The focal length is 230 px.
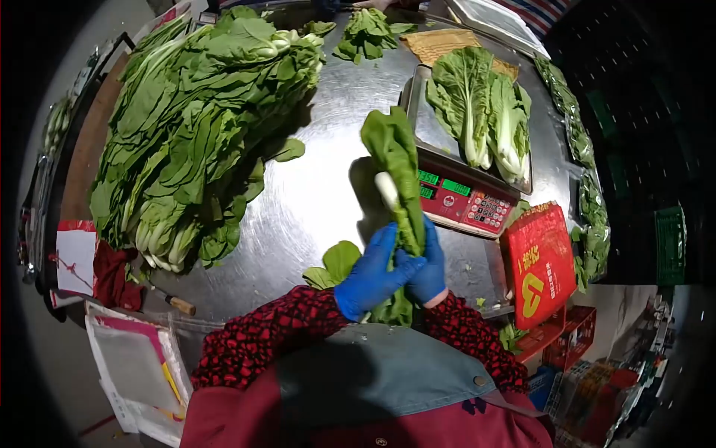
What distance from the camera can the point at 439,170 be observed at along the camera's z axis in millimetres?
425

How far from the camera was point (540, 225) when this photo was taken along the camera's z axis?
53.6cm

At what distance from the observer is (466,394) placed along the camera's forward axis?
19.0 cm

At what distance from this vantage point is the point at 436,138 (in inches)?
15.80

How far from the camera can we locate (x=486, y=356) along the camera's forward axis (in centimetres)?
29.8

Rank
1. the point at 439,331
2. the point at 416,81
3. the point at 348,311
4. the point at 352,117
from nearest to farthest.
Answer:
1. the point at 348,311
2. the point at 439,331
3. the point at 416,81
4. the point at 352,117

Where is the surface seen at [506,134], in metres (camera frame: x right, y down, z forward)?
(0.268, -0.199, 0.350)

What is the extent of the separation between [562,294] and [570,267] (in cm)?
9.9

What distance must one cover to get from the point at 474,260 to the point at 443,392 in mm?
371

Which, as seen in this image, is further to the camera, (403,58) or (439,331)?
(403,58)

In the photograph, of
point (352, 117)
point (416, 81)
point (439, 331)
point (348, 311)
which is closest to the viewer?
point (348, 311)

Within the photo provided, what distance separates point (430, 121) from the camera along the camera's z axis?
1.321 feet

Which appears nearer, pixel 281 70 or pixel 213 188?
pixel 281 70

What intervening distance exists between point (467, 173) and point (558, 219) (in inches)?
17.61

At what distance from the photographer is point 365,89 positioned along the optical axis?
0.501 m

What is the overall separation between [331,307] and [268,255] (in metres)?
0.239

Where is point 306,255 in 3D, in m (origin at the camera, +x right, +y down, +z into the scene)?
(-0.120, 0.036, 0.447)

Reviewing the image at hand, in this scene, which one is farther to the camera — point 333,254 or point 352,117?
point 352,117

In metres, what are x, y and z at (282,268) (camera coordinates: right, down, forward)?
(-0.170, 0.062, 0.440)

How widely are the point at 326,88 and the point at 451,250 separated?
0.499 metres

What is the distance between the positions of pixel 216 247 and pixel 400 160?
0.399 m

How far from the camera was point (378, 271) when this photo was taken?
27.9 cm

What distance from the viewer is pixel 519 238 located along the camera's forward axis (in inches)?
19.77
